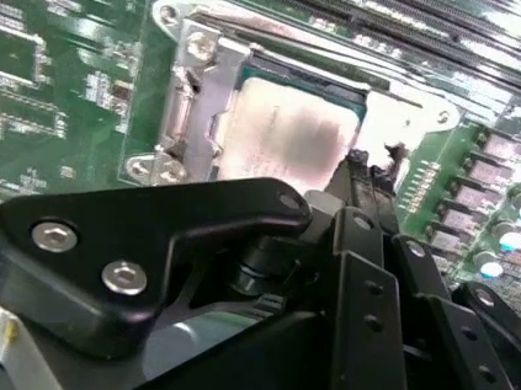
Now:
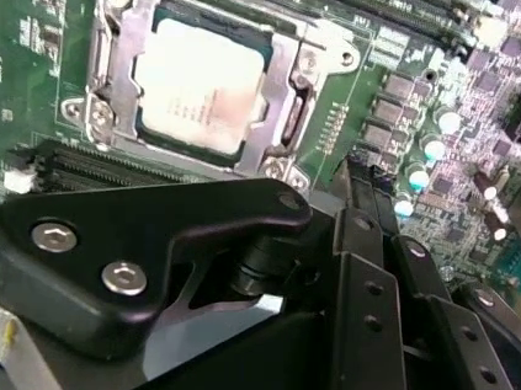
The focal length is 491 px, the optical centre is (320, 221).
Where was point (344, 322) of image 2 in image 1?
on the gripper
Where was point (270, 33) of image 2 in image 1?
[365, 91]
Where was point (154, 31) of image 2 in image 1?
[239, 88]
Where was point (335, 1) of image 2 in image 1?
[436, 57]
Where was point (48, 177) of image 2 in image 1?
hidden
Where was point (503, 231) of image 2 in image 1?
out of view
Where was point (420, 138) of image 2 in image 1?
[513, 196]
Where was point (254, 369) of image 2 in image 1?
on the gripper
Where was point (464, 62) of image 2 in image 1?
out of view
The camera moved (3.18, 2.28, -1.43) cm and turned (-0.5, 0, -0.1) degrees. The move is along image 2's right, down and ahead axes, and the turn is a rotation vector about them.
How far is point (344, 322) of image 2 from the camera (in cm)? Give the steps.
Match in image 1: it moves with the camera, so can't triangulate
Depth by eye ≈ 7.9 cm
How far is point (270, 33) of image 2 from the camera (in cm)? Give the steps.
Match in image 1: (365, 91)
Lens distortion: small
With the camera's turn undone = (365, 91) rotated by (0.5, 0, 0.1) degrees = (365, 86)
Parallax in x = 365 − 270 = 95 px
Pixels from centre = 365 − 320 = 45 px
Depth = (focal length × move right − pixels from centre × move ahead) / parallax = (491 × 3.18 − 45 × (-1.43)) / 95 = (1561.38 − (-64.35)) / 95 = 1625.73 / 95 = 17.1 cm
